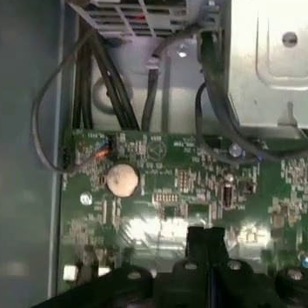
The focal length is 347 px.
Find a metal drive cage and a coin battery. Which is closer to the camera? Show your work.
Metal drive cage: pixel (287, 49), depth ≈ 14.0 cm
Coin battery: pixel (123, 178), depth ≈ 21.5 cm
Comparison: 14.0 < 21.5
Closer: metal drive cage
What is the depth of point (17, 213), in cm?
16.8
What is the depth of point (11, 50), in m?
0.155
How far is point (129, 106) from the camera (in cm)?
23.3
